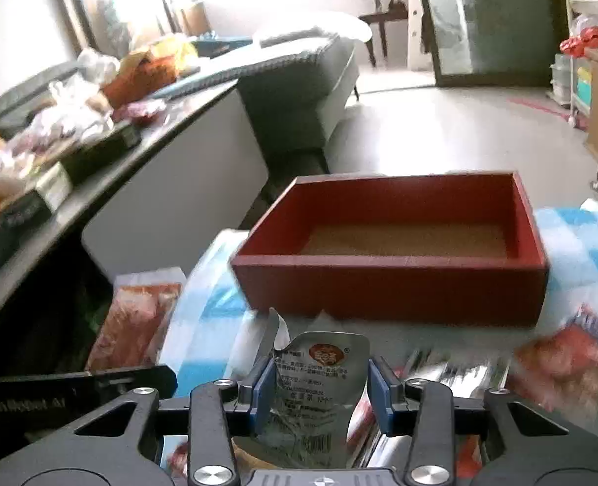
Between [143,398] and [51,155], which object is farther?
[51,155]

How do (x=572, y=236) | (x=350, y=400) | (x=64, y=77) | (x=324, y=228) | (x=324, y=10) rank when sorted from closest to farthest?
(x=350, y=400) < (x=572, y=236) < (x=324, y=228) < (x=64, y=77) < (x=324, y=10)

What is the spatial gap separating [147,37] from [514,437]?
2725mm

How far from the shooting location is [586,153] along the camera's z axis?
2.970 ft

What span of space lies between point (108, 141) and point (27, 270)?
309 millimetres

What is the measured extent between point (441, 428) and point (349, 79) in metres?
1.534

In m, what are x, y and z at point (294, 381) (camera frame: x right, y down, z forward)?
(-0.002, 0.051, 0.130)

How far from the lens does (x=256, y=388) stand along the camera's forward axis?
0.322 feet

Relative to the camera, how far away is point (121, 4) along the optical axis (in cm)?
197.8

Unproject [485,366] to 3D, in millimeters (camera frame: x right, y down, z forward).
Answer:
(132, 85, 225)

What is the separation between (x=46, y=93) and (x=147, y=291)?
183.6cm

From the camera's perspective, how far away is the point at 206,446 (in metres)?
0.063

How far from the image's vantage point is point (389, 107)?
5.265 feet

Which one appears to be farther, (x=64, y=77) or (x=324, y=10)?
(x=324, y=10)

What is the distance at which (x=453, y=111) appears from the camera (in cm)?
139.5

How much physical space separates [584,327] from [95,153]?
0.736m

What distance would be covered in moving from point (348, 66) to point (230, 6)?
215.0 centimetres

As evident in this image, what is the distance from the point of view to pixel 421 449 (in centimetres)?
5.9

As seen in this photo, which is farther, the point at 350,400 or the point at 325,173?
the point at 325,173

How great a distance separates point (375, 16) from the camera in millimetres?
2207

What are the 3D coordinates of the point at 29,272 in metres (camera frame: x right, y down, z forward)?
(-0.341, 0.026, 0.372)

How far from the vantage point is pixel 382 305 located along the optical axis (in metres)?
0.316

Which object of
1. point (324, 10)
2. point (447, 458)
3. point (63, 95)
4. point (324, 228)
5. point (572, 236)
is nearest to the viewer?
point (447, 458)
